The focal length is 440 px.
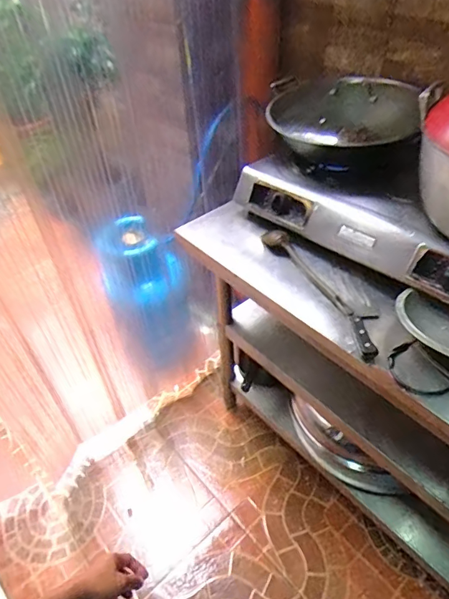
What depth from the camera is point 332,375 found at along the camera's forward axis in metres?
1.149

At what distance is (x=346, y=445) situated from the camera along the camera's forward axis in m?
1.173

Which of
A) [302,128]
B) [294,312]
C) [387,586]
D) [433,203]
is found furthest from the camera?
[387,586]

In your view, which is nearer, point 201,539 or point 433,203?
point 433,203

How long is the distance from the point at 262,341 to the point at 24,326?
65.9 centimetres

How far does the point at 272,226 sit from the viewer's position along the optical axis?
102.5 cm

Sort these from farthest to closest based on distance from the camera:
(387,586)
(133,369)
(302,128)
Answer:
(133,369)
(387,586)
(302,128)

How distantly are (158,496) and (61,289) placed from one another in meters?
0.710

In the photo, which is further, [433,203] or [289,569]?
[289,569]

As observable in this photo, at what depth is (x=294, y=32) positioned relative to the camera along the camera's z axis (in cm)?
128.0

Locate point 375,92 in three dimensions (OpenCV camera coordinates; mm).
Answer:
(337, -463, 976)

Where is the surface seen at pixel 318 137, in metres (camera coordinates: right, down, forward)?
(0.221, -0.378, 1.019)

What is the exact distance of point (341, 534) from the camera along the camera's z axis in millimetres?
1257

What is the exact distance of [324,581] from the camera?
1.176 m

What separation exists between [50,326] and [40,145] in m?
1.087

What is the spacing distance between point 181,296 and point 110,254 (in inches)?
10.77

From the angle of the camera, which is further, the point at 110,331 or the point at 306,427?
the point at 110,331

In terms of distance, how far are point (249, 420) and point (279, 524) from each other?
340 millimetres

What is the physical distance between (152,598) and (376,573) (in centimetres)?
61.2

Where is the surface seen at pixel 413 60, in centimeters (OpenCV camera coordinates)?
(47.6, -60.4, 110.0)

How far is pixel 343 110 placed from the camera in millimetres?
971

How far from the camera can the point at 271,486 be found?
1355 millimetres

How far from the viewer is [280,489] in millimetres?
1351
